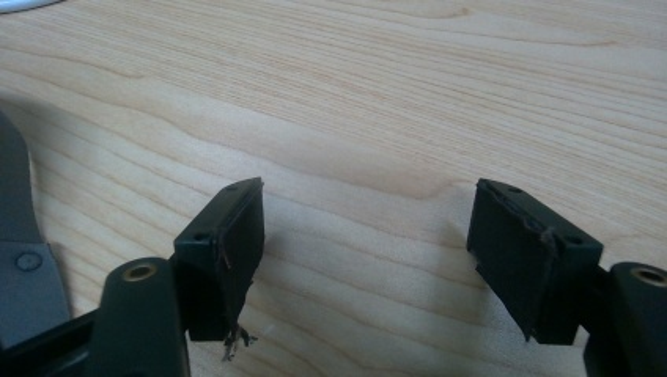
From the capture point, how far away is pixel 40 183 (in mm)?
121

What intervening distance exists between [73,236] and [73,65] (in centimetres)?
8.6

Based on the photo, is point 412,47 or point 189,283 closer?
point 189,283

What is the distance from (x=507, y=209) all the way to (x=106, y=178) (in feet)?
0.423

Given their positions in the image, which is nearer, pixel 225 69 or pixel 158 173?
pixel 158 173

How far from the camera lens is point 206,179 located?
0.122m

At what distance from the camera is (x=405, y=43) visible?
157mm

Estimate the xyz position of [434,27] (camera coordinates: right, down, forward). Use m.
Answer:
(0.049, -0.077, 0.163)

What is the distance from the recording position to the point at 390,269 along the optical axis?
0.348ft

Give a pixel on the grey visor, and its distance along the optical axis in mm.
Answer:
[24, 242], 105 mm

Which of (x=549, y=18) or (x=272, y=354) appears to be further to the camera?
(x=549, y=18)

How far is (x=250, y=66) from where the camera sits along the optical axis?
0.149 m

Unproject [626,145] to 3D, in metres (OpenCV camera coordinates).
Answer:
(0.112, -0.016, 0.130)

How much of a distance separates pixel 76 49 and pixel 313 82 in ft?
0.364

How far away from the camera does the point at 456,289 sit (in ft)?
0.338

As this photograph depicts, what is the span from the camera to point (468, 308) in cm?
10.0

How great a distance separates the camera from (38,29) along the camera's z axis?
162 millimetres

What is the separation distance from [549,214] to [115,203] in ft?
0.423
